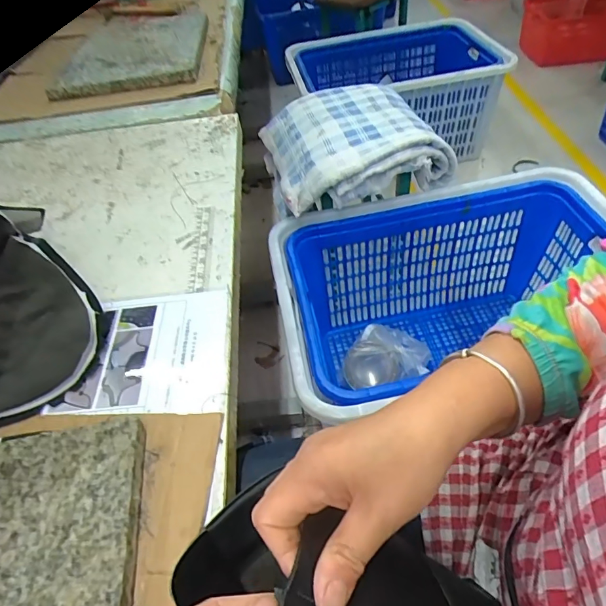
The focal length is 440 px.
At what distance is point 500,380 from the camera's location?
268 millimetres

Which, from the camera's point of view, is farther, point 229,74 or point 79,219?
point 229,74

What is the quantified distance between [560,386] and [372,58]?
6.953ft

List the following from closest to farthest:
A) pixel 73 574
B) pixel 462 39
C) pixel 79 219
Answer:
pixel 73 574
pixel 79 219
pixel 462 39

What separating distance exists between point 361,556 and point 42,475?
10.22 inches

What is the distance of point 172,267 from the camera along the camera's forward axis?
530 millimetres

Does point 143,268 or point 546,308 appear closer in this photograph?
point 546,308

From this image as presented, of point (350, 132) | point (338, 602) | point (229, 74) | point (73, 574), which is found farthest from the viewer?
point (350, 132)

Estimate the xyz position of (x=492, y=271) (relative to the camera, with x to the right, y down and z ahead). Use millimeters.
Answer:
(578, -95, 1322)

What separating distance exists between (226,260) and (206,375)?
6.45 inches

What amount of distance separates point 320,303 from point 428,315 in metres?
0.35

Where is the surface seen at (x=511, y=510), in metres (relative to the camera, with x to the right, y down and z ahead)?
(0.148, 0.148, 0.308)

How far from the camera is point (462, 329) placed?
1312mm

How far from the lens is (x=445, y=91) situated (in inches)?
65.59

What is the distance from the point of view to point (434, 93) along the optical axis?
5.463 ft

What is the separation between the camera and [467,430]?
0.821ft

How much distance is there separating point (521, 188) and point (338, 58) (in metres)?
1.22

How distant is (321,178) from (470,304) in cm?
66.8

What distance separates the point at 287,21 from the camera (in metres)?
2.34

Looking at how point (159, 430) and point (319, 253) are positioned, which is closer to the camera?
point (159, 430)

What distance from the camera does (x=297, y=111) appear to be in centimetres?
124.7

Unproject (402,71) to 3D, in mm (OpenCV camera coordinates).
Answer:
(476, -1107, 2090)

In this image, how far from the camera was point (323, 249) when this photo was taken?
115.9 centimetres
